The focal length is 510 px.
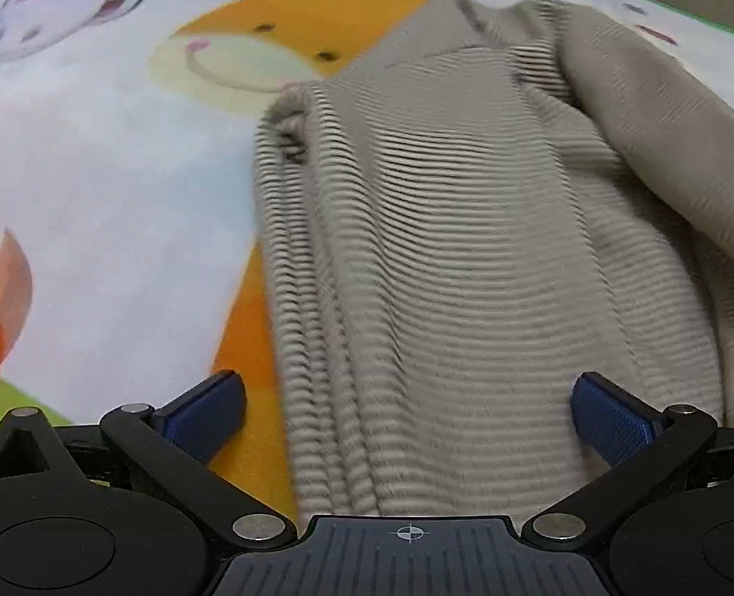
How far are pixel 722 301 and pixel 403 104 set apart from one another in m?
0.164

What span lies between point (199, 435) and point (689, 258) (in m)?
0.209

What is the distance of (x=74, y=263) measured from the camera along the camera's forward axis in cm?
17.7

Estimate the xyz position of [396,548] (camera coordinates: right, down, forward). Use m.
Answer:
(0.003, 0.032, 0.059)

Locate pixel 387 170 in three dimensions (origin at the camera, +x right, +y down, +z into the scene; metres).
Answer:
(0.007, -0.047, 0.184)

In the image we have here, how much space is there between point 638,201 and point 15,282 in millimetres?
276

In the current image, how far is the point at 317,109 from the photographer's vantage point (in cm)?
19.0

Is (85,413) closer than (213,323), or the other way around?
(85,413)

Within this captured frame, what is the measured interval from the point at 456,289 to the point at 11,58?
36.8 cm

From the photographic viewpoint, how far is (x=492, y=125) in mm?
212

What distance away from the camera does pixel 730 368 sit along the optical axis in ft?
0.512

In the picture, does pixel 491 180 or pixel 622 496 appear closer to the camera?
pixel 622 496

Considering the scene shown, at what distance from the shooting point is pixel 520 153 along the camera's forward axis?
0.201 m

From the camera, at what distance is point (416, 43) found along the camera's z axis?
0.258 metres

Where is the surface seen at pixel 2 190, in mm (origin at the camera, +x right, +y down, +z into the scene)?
(-178, -47, 195)

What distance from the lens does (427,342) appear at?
0.470ft

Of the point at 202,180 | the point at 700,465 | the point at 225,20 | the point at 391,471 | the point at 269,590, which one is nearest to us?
the point at 269,590

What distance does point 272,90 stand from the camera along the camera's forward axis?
271 millimetres

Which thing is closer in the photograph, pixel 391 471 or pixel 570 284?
pixel 391 471

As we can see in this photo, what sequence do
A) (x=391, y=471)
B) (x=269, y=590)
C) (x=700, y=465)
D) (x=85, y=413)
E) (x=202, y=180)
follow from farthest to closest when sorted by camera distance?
(x=202, y=180) > (x=85, y=413) > (x=391, y=471) > (x=700, y=465) > (x=269, y=590)

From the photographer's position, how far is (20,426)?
8.0cm

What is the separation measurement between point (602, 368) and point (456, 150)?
0.343ft

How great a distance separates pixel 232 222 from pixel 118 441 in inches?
5.20
